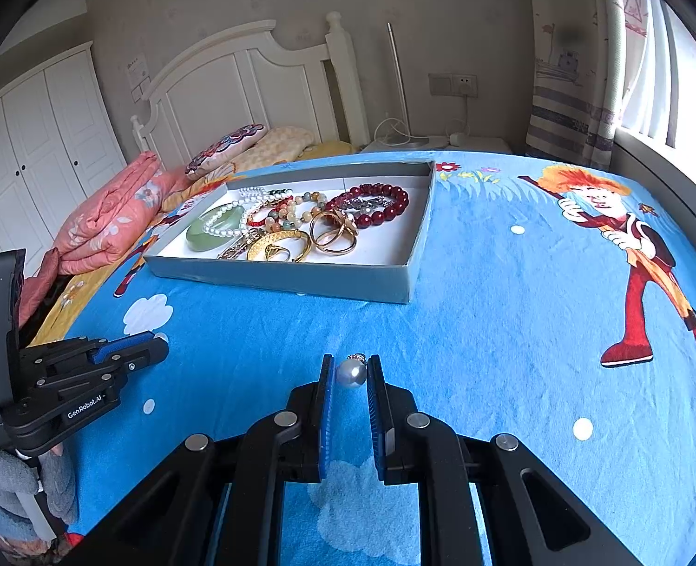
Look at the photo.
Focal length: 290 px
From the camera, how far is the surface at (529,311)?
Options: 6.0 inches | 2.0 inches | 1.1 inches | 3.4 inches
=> 6.0 inches
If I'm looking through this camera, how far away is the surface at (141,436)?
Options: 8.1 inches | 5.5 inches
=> 5.5 inches
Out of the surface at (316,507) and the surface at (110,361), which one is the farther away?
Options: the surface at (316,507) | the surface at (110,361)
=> the surface at (110,361)
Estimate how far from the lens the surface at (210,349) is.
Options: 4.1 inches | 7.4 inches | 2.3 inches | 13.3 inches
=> 7.4 inches
